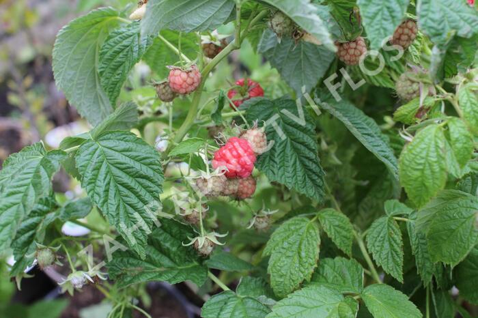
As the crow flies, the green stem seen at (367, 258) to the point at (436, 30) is 5.8 inches.
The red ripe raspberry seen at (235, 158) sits 15.8 inches from the camera.
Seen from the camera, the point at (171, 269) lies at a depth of 17.6 inches.
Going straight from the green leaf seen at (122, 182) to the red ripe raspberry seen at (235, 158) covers 2.2 inches.
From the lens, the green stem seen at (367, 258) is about 18.0 inches away.
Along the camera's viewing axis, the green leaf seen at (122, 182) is 15.9 inches out.
